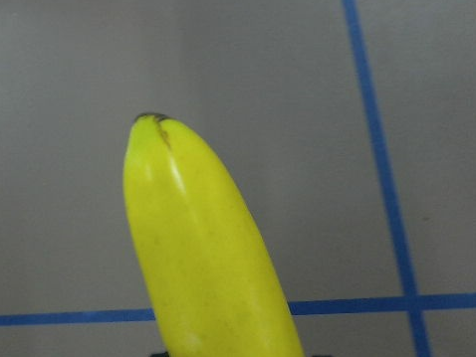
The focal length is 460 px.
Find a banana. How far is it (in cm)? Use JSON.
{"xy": [218, 301], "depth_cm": 13.3}
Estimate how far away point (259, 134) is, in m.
0.38
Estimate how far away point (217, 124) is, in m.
0.40
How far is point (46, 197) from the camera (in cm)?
44.6
